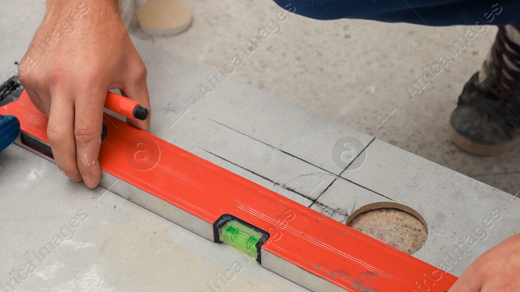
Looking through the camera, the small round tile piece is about 143 cm away.
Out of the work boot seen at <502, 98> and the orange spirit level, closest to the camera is the orange spirit level.
